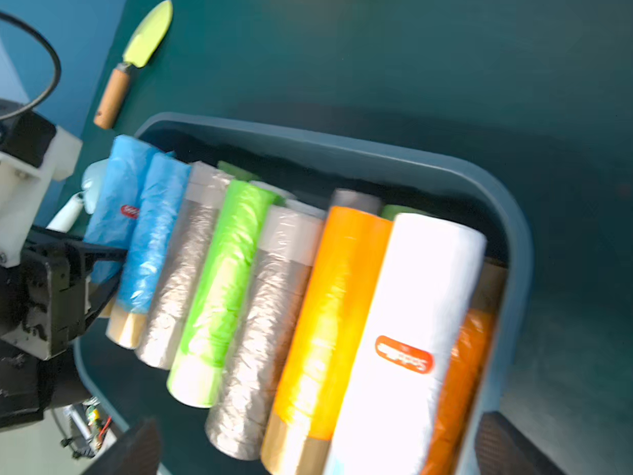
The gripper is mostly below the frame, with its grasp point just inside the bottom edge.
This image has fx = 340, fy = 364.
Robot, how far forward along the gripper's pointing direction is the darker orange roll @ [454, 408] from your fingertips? 6.5 cm
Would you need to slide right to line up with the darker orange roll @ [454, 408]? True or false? true
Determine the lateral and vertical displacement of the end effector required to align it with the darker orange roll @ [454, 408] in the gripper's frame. right: 7.5 cm / down: 6.2 cm
